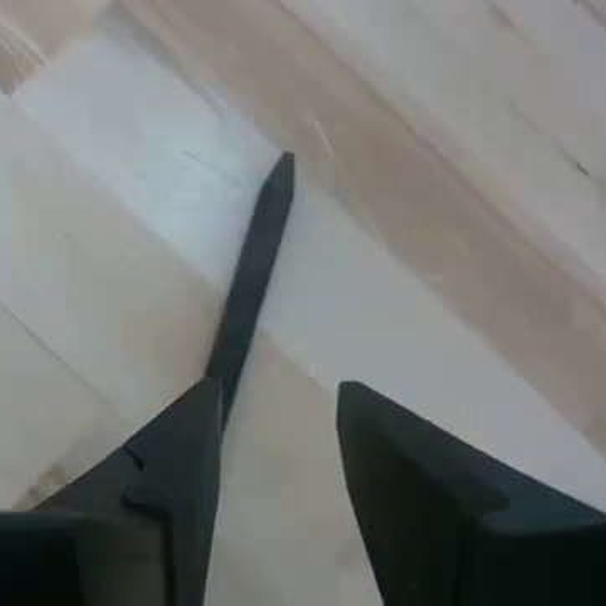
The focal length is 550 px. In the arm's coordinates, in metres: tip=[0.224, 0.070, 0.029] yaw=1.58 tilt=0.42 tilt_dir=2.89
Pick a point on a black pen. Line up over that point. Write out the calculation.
Black pen: pixel (253, 288)
Spot straight below the gripper: (248, 378)
Gap right in the image: about 0.001 m
Gap up in the image: about 0.026 m
Image right, in the arm's axes = (cos(yaw), sin(yaw)) = (cos(1.58), sin(1.58)) = (-0.009, 1.000)
Image up, in the arm's axes = (-sin(yaw), cos(yaw)) = (-1.000, -0.009)
Move = gap right * image right + gap up * image up = 0.001 * (-0.009, 1.000) + 0.026 * (-1.000, -0.009) = (-0.026, 0.001) m
Target = tip + move = (0.224, 0.070) + (-0.026, 0.001) = (0.198, 0.071) m
Distance to move = sqrt((-0.026)^2 + 0.001^2) = 0.026 m
Lined up already (within 0.02 m)? 0.026 >= 0.02, so no
